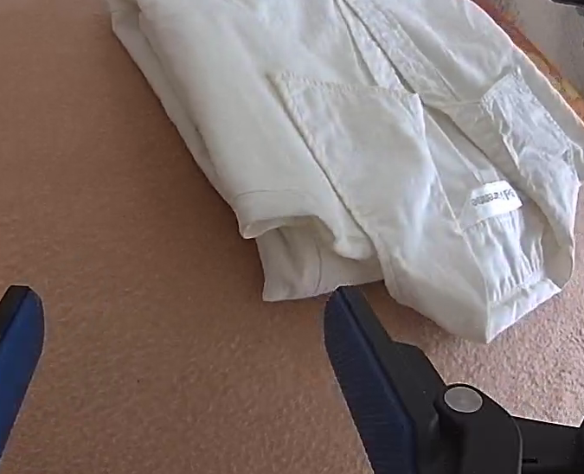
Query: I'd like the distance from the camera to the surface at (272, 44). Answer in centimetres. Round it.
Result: 25 centimetres
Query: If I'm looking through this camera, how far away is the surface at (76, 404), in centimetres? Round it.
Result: 16 centimetres
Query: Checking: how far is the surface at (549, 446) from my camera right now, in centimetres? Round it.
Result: 8 centimetres
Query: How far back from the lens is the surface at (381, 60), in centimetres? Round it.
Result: 27 centimetres
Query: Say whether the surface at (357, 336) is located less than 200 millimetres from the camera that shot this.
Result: Yep
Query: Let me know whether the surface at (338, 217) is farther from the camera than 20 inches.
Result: Nope
